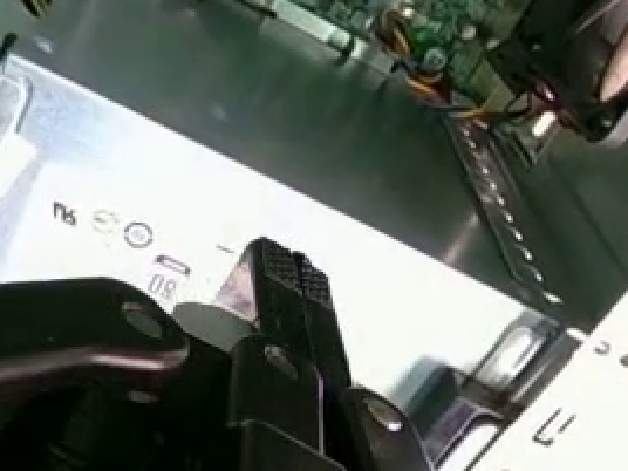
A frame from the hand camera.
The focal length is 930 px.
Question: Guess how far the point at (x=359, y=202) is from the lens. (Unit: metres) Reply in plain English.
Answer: The z-distance from the camera to the point at (x=359, y=202) is 0.223 metres.

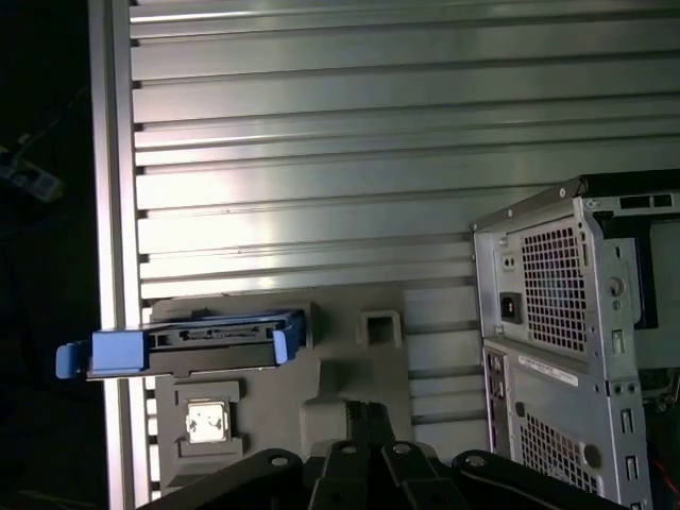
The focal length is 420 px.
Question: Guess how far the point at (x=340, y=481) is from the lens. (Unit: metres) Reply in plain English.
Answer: The z-distance from the camera to the point at (x=340, y=481) is 0.093 metres.

